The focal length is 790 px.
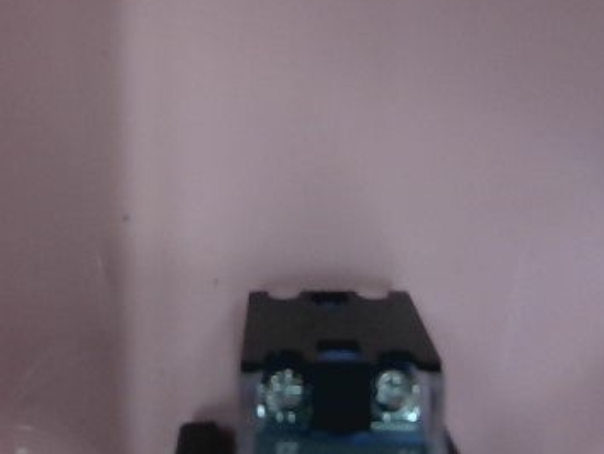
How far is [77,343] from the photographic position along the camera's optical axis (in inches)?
5.94

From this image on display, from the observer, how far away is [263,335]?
0.13 metres

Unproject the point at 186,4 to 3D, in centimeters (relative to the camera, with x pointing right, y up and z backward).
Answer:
(-2.0, 3.9, -13.6)

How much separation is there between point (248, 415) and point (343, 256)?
0.131 feet

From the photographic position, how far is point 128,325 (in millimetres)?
150

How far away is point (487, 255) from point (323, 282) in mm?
30

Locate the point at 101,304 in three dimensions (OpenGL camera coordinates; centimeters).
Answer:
(-3.8, -1.5, -14.9)

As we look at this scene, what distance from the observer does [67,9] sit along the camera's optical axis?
0.14 meters

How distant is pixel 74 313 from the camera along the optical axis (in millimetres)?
149

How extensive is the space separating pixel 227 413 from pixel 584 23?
3.82 inches

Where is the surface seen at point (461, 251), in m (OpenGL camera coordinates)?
(0.029, -0.004, -0.149)

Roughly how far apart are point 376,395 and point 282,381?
0.55 inches

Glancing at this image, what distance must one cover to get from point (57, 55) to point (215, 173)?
35mm

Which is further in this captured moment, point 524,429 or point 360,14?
point 524,429

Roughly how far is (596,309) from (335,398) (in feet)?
0.20

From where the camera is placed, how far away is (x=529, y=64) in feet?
0.46

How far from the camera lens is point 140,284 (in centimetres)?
14.8

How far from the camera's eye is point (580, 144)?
0.474 ft

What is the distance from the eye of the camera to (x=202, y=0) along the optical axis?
0.445 ft
